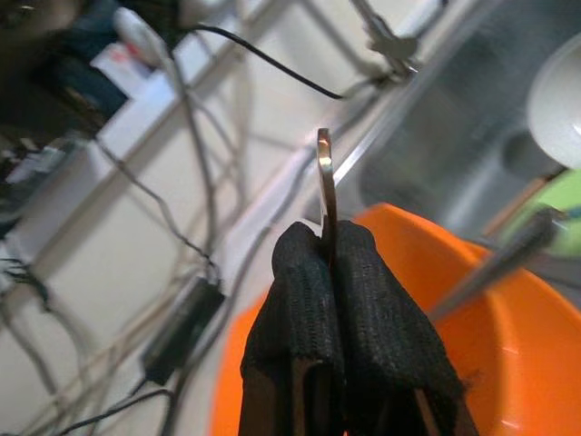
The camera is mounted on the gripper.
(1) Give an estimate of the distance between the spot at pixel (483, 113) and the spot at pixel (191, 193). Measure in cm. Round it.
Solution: 41
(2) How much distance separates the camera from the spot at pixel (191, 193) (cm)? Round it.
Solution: 49
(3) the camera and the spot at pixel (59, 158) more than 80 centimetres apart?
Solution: No.
